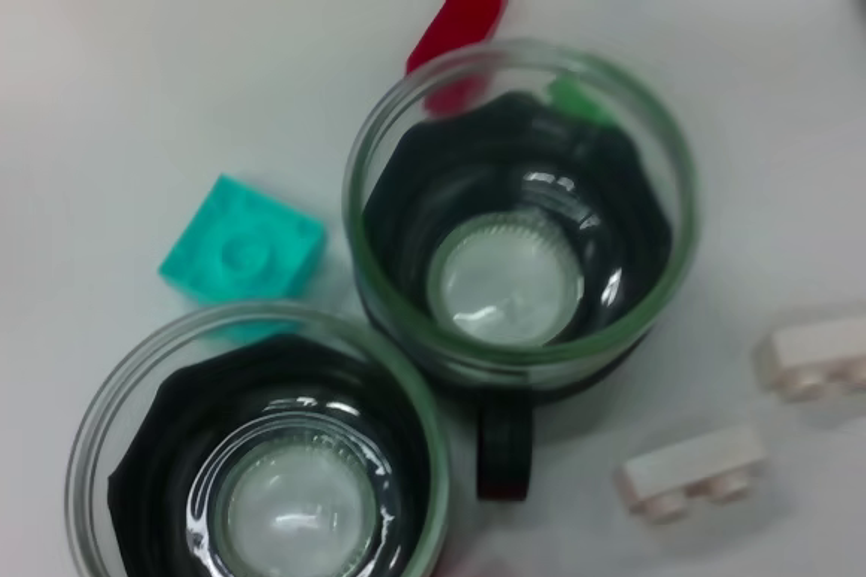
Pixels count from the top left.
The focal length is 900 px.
Question: distance camera the white block near (x=708, y=465)
Report lengths in centimetres. A rough figure will do. Reply in plain English.
Answer: I'd estimate 21 cm.

Question: I'd like the real length of the white block near (x=708, y=465), please. Report lengths in centimetres. A rough figure will do. Reply in plain English.
Answer: Looks like 3 cm.

Question: Confirm or deny: the white block near (x=708, y=465) is wider than 3.2 cm.
Answer: no

